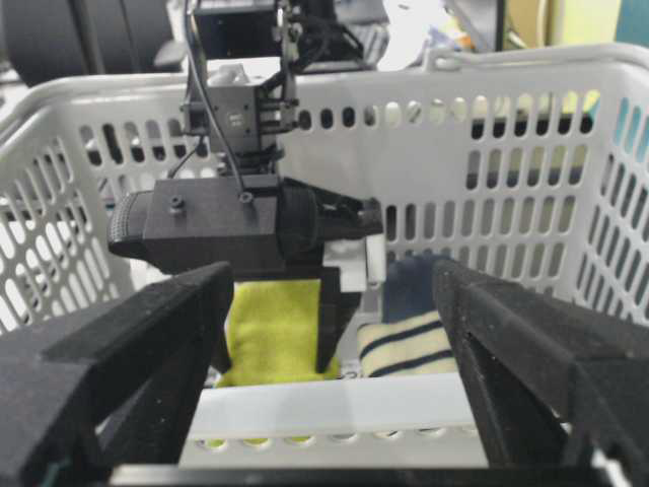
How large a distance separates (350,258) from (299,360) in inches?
2.78

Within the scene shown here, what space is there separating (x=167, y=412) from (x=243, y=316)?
10.59 inches

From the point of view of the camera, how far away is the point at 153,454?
12.0 cm

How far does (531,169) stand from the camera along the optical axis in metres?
0.468

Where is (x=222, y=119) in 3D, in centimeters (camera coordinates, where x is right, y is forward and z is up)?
(-5.0, 33.5, 6.8)

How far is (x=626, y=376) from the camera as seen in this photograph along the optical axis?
8.3 cm

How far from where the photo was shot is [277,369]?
1.250 ft

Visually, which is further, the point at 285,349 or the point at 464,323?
the point at 285,349

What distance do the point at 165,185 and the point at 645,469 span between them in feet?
0.922

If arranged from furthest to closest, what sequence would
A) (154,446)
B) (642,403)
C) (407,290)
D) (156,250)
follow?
(407,290)
(156,250)
(154,446)
(642,403)

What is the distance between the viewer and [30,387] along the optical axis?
81 mm

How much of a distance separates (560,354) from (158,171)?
41.2 cm

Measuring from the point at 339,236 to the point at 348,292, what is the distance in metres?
0.032

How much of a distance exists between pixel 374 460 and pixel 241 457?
0.051m

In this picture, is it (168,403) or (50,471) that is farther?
(168,403)

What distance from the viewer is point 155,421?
122 mm

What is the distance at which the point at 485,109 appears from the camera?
0.447m

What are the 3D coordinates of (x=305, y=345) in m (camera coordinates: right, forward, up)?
(-0.009, 0.390, -0.055)

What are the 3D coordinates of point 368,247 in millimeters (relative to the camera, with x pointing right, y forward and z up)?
(27, 363, 3)

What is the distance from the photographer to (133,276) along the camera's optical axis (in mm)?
540

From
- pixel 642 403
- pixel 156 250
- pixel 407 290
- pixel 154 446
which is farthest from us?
pixel 407 290

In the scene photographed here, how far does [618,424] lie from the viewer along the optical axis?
0.266ft

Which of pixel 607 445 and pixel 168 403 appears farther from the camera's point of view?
pixel 168 403
